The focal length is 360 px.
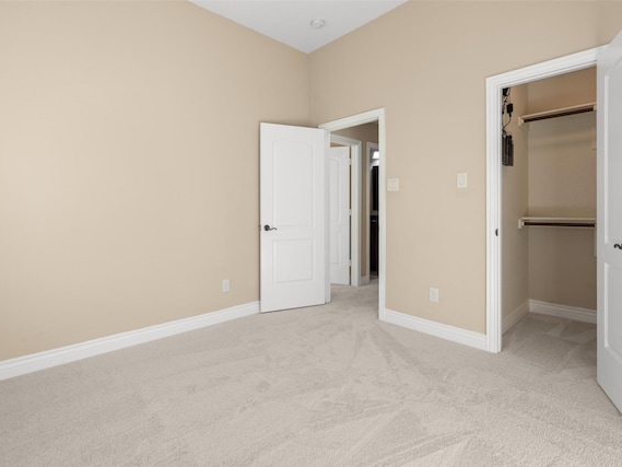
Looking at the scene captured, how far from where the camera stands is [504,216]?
3.26 m

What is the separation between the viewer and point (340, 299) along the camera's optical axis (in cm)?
457

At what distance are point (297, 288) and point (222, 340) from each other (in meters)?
1.25

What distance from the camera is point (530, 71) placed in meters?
2.60

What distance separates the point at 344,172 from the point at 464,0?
2.74 metres

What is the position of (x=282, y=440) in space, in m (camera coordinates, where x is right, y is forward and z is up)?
(-0.14, 1.73, -1.00)

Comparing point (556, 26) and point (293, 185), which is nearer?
point (556, 26)

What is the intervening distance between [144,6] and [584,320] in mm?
5021

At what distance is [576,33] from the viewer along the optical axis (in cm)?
240

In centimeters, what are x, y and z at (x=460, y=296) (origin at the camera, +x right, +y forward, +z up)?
(127, 305, -54)

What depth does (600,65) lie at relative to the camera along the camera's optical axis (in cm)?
219

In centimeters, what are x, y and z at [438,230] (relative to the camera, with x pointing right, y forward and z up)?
(113, 317, 3)

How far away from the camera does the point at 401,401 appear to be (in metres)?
2.06

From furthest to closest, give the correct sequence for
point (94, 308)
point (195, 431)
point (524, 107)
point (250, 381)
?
point (524, 107), point (94, 308), point (250, 381), point (195, 431)

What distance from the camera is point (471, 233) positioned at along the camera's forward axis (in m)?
2.96

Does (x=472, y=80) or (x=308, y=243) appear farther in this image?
(x=308, y=243)

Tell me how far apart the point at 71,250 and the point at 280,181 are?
6.84 ft

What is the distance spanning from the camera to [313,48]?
14.1 feet

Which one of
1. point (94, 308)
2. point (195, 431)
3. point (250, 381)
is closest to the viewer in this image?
point (195, 431)

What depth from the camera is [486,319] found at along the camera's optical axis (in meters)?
2.87

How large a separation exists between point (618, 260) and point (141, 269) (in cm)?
333

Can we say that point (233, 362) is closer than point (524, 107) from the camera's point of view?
Yes

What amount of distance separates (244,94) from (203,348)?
8.44 ft
